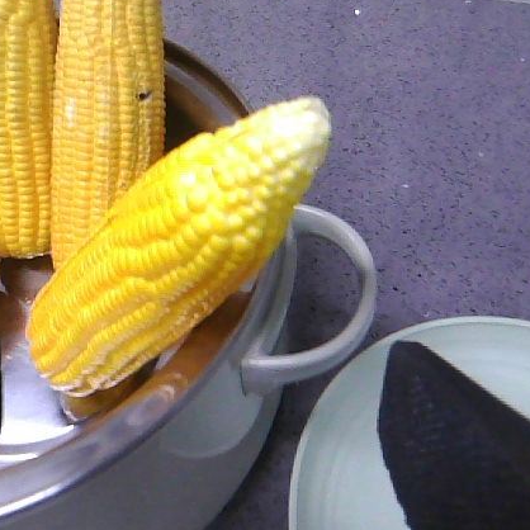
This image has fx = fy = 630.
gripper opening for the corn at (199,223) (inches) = 1.7
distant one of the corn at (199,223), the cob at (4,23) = cob
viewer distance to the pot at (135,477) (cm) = 20.3
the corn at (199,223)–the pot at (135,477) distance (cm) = 9.0
